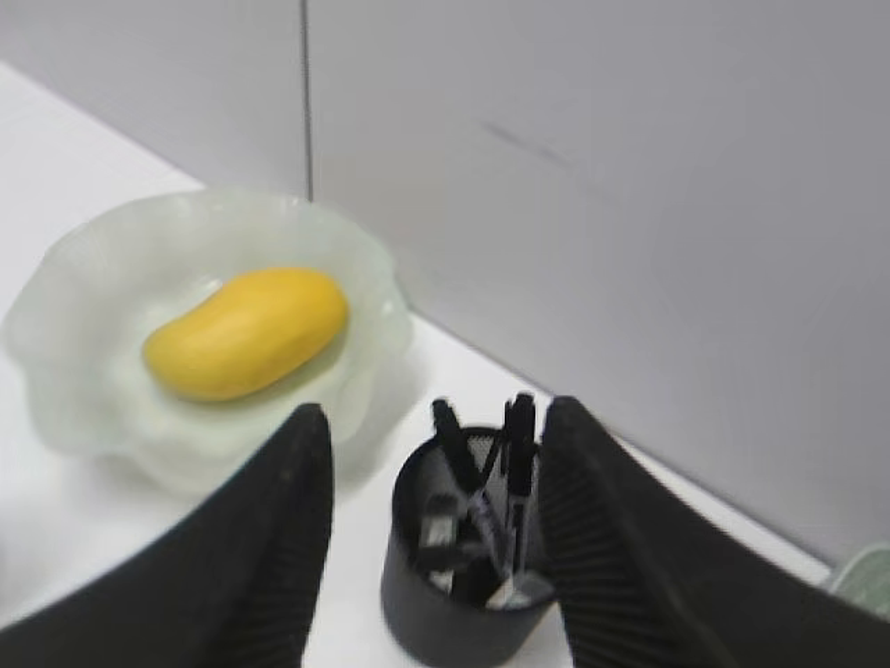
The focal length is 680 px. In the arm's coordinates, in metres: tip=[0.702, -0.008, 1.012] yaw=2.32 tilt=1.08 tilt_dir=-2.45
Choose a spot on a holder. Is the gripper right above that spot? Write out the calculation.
Holder: pixel (466, 564)
Where the gripper would land: below the picture
Error right in the picture ~ 0.027 m
Error up in the picture ~ 0.025 m
Picture right, in the arm's axes = (cos(yaw), sin(yaw)) = (cos(2.32), sin(2.32)) = (-0.681, 0.732)
Picture up, in the arm's axes = (-sin(yaw), cos(yaw)) = (-0.732, -0.681)
Move = error right * picture right + error up * picture up = 0.027 * (-0.681, 0.732) + 0.025 * (-0.732, -0.681) = (-0.037, 0.003) m
Target = tip + move = (0.702, -0.008) + (-0.037, 0.003) = (0.665, -0.005) m
Length of the move = sqrt((-0.037)**2 + 0.003**2) = 0.037 m
Lined up (within 0.02 m)? 0.037 >= 0.02, so no
